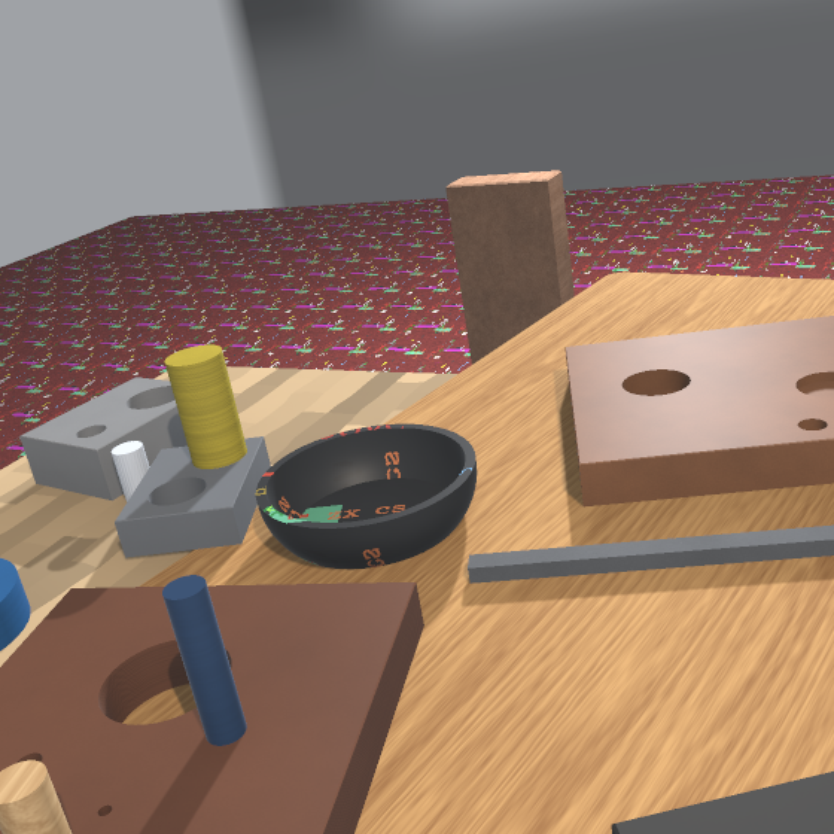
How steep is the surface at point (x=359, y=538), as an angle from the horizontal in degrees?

83

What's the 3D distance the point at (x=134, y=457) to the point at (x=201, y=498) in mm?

68

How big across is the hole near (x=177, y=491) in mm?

28

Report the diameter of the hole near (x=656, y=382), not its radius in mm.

34

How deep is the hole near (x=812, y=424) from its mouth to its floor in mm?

5

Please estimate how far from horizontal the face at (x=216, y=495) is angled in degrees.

0

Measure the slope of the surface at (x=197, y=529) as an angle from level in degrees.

90

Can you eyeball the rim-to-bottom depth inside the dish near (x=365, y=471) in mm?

24

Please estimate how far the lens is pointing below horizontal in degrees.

23

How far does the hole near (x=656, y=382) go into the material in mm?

11

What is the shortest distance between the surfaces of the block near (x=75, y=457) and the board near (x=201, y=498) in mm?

20

